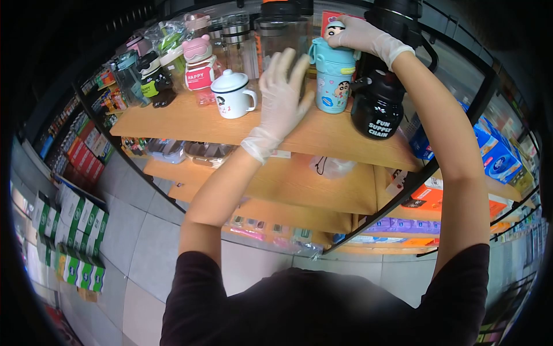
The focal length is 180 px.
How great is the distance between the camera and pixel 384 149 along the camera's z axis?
0.329 meters

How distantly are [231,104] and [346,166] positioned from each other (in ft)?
1.279

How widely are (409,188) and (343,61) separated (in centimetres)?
34.2

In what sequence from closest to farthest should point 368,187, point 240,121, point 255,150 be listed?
1. point 255,150
2. point 240,121
3. point 368,187

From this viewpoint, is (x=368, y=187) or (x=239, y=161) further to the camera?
(x=368, y=187)

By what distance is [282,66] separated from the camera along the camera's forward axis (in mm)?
262

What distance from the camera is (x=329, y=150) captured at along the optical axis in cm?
34.7

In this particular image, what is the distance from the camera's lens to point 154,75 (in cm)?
37.6

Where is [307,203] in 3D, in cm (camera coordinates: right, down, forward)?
(10.3, 10.1, 58.3)

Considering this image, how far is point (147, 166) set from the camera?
2.218 feet

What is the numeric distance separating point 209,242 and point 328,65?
394mm

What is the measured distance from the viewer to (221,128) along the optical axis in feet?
1.317

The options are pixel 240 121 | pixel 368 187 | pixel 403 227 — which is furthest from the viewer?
pixel 403 227

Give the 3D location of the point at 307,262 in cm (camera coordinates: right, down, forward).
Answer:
(22.6, 65.5, 117.4)

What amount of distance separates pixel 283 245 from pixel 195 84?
3.774 feet

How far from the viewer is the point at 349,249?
1.226 meters

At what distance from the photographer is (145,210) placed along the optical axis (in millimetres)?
1417

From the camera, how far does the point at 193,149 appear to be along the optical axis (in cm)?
67.9

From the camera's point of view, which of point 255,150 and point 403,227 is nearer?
point 255,150

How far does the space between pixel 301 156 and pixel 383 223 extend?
48.3 centimetres

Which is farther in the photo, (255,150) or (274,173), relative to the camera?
(274,173)

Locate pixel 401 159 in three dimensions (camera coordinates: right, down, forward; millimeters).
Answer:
(273, -30, 318)

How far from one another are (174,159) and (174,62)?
0.379m
